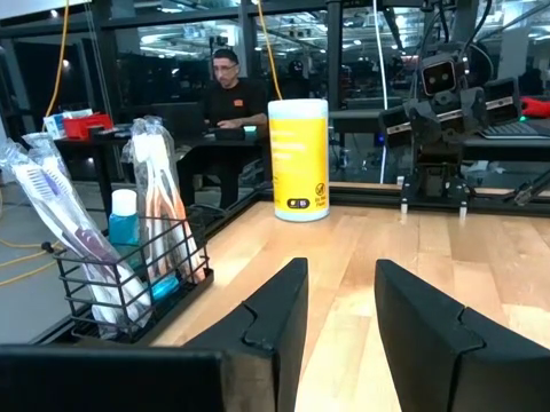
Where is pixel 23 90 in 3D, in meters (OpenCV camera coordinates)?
(-2.841, -1.305, 4.431)

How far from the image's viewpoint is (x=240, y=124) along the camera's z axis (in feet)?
8.276

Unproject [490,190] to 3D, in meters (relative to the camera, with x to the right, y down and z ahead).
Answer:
(0.455, -0.033, 0.743)

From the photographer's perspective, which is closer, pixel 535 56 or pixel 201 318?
pixel 201 318

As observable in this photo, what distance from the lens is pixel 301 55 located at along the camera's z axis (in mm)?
3522

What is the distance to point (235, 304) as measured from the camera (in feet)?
1.456

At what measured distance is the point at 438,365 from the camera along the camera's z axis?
63mm

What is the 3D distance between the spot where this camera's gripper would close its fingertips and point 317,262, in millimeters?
429

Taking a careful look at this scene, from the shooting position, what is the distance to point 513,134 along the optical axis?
1.056 meters

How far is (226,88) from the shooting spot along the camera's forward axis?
2715 millimetres

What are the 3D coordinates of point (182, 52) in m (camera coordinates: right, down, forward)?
(-0.886, -1.494, 3.680)

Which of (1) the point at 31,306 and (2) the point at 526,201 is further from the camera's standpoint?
(1) the point at 31,306

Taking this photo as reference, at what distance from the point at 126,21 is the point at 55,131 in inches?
70.18

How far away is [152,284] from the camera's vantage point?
412 millimetres

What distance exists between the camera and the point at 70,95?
405.9 centimetres

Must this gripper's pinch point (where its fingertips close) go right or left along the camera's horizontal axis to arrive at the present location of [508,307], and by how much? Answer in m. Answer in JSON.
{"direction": "right", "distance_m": 0.243}

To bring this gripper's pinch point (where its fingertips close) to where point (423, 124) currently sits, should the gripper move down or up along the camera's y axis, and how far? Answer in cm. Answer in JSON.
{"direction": "up", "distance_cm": 13.9}

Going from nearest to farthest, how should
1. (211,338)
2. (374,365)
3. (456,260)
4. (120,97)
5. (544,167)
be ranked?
(211,338) → (374,365) → (456,260) → (544,167) → (120,97)

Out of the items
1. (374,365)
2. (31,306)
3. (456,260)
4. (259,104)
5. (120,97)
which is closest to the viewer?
(374,365)

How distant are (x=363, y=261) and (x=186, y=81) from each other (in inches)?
142.46

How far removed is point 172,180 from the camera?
43.9 centimetres

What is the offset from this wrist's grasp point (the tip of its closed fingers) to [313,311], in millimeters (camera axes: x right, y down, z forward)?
(25, 100, 311)

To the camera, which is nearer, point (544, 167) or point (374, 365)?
point (374, 365)

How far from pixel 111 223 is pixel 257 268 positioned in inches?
8.24

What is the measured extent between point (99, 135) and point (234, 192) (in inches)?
36.41

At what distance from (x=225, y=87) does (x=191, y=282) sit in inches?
96.22

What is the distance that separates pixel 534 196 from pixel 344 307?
0.474m
